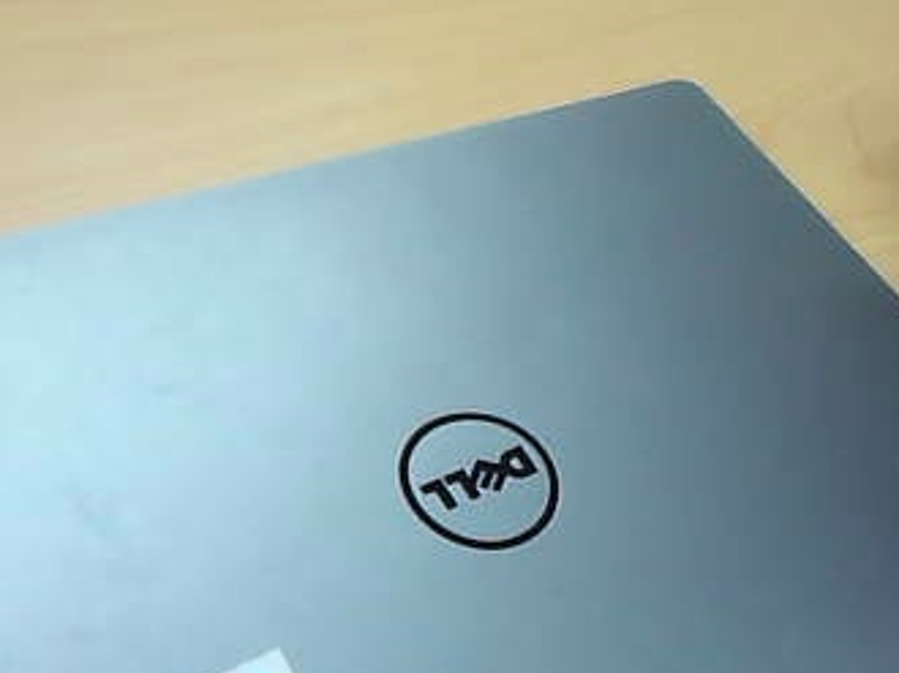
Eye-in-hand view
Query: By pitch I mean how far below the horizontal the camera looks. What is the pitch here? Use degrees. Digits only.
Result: 48
